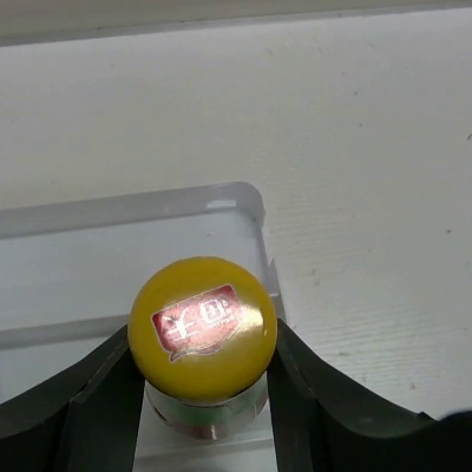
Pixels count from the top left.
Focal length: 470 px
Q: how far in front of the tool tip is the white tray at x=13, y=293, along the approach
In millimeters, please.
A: 109 mm
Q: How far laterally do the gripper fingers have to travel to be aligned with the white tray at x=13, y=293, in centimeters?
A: Left 13.4 cm
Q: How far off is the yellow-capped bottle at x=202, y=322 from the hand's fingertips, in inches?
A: 1.4 in
